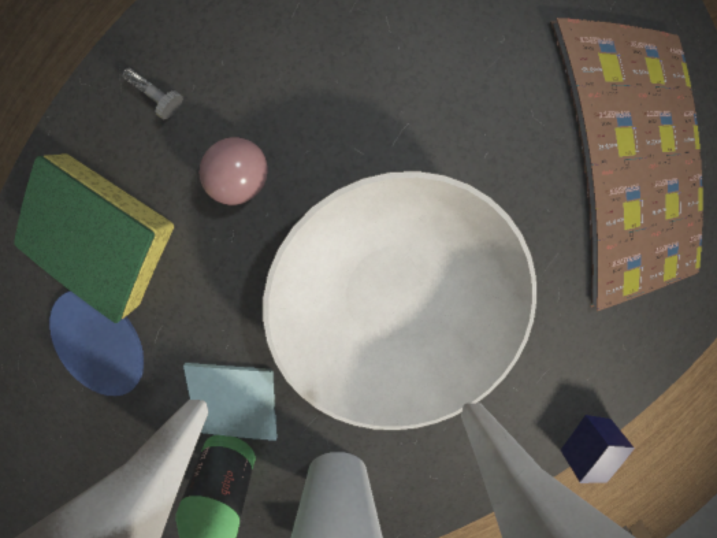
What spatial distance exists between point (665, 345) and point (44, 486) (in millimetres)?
830

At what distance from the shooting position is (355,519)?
0.208 m

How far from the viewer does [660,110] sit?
199 millimetres

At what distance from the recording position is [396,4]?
18.5 cm

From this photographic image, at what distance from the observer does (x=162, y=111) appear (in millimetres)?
180

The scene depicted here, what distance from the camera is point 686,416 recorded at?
131.9 cm

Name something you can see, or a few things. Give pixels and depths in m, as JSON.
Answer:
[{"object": "bowl", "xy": [400, 300], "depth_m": 0.239}, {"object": "sponge", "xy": [90, 234], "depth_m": 0.181}, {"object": "tile", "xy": [234, 400], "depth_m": 0.256}, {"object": "cup", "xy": [337, 518], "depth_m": 0.206}, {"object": "coaster", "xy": [96, 347], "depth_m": 0.237}, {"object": "ball", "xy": [233, 170], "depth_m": 0.174}]

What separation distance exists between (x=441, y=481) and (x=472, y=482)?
0.037 metres

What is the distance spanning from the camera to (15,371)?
24.4cm

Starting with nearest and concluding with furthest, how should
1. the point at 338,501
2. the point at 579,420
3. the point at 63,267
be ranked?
the point at 63,267
the point at 338,501
the point at 579,420

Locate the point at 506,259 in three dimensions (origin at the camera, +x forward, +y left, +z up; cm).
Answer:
(20.7, -9.1, 0.7)

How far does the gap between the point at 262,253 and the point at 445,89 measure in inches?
6.33

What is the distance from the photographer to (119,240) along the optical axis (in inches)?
7.25

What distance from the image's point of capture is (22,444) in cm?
27.6

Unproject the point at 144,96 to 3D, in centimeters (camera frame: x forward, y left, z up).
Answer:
(19.1, 14.0, 12.1)

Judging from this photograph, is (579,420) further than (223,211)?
Yes

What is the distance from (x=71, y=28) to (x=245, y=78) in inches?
45.76

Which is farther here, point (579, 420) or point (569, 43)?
point (579, 420)
